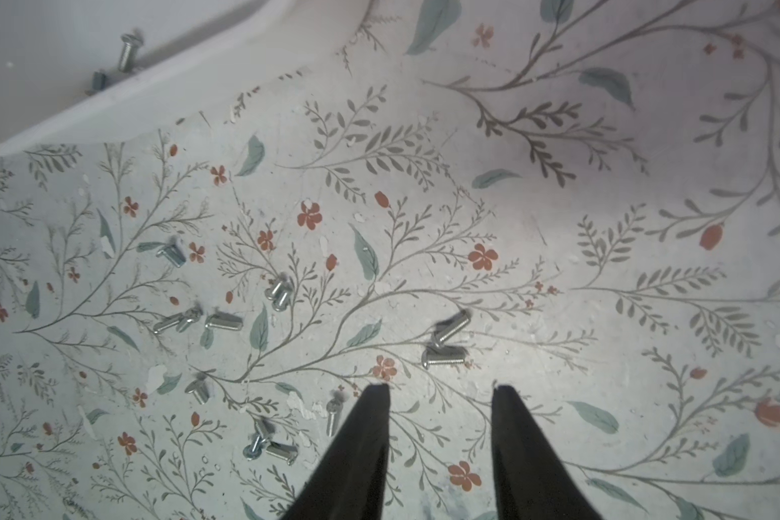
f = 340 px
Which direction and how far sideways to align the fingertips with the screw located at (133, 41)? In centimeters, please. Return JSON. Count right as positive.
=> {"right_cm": -19.7}
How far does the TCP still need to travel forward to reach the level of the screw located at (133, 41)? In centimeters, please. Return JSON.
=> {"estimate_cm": 17.4}
